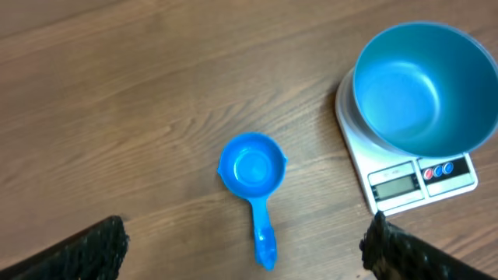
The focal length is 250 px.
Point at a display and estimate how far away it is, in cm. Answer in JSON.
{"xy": [398, 186], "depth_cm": 35.0}
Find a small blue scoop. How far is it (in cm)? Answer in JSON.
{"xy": [253, 160], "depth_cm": 37.5}
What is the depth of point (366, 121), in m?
0.282
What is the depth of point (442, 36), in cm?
30.7
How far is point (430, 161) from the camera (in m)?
0.353
